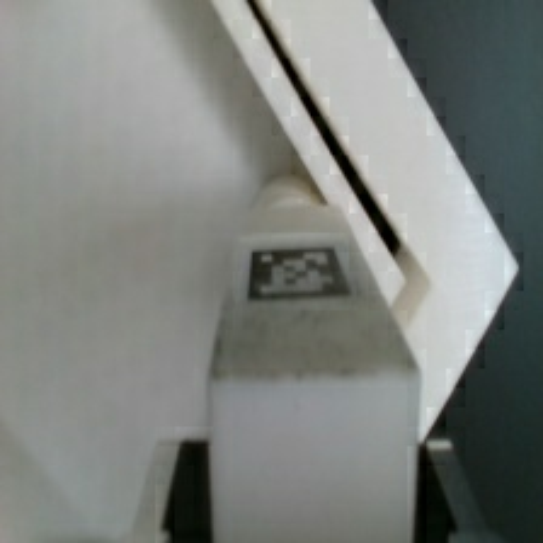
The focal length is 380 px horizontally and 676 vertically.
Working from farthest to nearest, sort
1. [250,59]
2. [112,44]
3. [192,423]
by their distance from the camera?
[192,423], [112,44], [250,59]

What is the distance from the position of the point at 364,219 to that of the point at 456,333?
0.037m

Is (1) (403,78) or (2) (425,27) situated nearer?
(1) (403,78)

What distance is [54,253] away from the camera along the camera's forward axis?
0.140m

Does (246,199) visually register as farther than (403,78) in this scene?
Yes

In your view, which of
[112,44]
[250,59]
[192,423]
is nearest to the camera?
[250,59]

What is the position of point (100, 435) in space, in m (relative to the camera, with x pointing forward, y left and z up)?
(0.150, 0.068, -0.037)

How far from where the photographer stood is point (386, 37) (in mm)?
108

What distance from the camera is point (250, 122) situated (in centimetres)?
13.3

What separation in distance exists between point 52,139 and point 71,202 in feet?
0.044

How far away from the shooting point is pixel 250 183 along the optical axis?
136 mm

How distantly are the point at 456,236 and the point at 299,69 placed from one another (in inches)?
2.19

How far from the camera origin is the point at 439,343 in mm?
122

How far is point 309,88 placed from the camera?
0.364 feet

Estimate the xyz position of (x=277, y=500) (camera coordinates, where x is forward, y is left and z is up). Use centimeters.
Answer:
(6.0, 0.0, -2.1)

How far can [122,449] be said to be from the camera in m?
0.151

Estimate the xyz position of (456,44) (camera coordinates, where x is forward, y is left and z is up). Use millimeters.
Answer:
(134, -63, 43)

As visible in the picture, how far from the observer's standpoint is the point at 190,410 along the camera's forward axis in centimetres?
14.9

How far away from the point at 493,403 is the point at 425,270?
2.45 inches

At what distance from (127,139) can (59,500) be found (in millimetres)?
88

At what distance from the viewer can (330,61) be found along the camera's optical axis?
10.9 cm

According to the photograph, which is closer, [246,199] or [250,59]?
[250,59]

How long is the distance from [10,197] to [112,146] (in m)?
0.039
